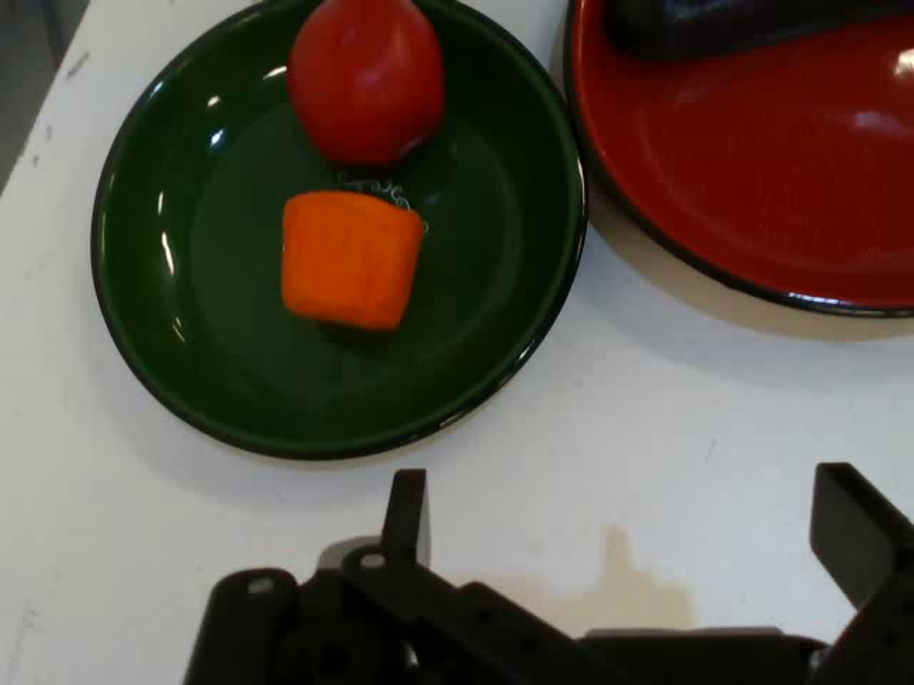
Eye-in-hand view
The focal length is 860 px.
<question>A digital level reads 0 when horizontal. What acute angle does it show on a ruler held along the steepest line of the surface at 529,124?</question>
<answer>around 51°</answer>
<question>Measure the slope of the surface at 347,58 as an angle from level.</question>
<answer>around 12°</answer>
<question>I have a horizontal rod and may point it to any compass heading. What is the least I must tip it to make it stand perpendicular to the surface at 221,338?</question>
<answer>around 82°</answer>
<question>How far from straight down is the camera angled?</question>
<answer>around 17°</answer>
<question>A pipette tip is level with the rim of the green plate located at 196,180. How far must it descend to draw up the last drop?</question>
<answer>around 3.1 cm</answer>
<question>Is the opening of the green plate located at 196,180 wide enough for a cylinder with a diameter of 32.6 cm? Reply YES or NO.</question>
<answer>NO</answer>
